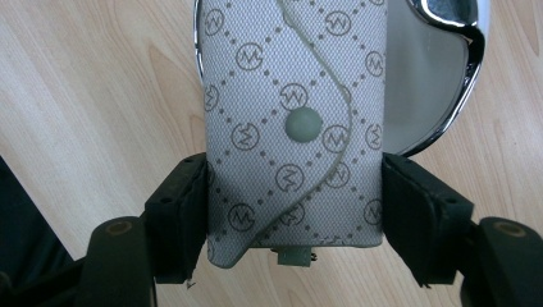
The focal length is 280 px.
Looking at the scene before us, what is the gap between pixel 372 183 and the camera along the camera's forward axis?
84mm

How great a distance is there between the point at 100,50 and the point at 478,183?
0.323 meters

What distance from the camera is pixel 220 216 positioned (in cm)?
8.5

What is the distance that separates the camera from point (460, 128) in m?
0.235

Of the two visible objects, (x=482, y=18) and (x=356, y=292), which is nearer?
(x=482, y=18)

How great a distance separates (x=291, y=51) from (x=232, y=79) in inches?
0.75

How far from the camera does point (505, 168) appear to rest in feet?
0.806

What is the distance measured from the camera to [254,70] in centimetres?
8.1

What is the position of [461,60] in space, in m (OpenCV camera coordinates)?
(0.078, -0.038, 0.113)

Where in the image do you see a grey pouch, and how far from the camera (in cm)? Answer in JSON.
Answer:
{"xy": [295, 128], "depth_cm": 8.1}

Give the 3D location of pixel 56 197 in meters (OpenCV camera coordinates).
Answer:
(-0.158, 0.033, 0.204)

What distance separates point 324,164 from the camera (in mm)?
82

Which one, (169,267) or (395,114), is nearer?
(169,267)

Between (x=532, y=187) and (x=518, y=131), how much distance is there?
0.182ft

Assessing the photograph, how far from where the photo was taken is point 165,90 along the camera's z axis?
20.3 centimetres

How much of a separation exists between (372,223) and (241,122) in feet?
0.163

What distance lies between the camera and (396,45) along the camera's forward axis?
0.510 feet
